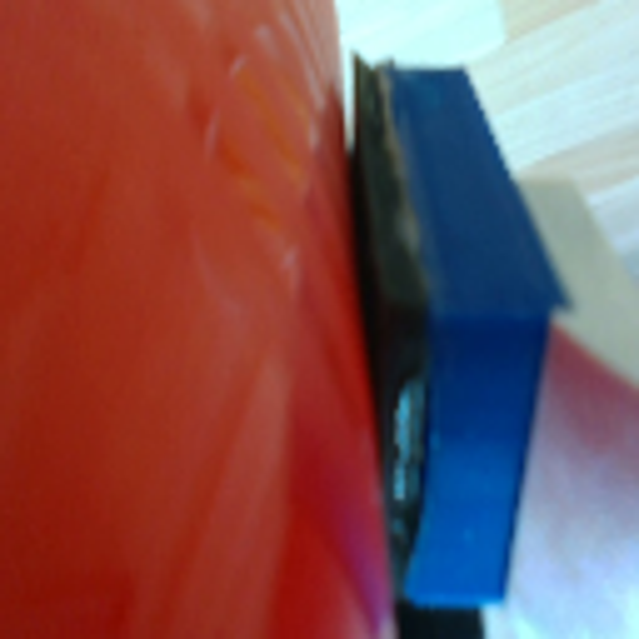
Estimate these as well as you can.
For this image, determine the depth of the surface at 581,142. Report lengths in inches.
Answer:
I'd estimate 15.9in.
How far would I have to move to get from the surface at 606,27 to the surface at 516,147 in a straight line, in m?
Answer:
About 0.072m apart.
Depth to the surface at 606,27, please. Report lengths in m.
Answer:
The depth is 0.361m.
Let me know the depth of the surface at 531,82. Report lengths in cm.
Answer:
38.2cm, roughly.
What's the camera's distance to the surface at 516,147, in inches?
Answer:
16.0in or so.
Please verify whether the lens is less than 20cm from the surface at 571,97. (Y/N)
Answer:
N
